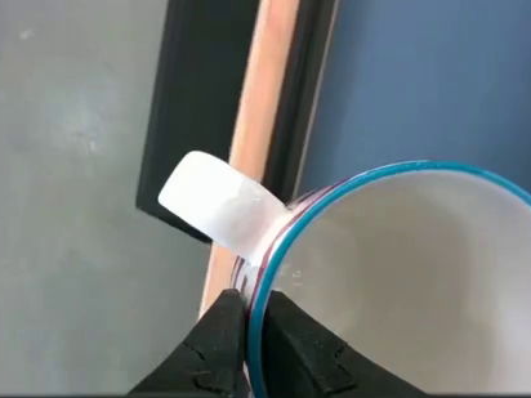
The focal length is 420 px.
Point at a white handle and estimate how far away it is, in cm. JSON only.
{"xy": [212, 195], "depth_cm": 10.3}
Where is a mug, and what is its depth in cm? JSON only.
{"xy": [418, 253], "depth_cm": 12.9}
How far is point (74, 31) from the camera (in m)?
0.70
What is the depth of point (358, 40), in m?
0.24
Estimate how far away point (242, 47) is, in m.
0.26
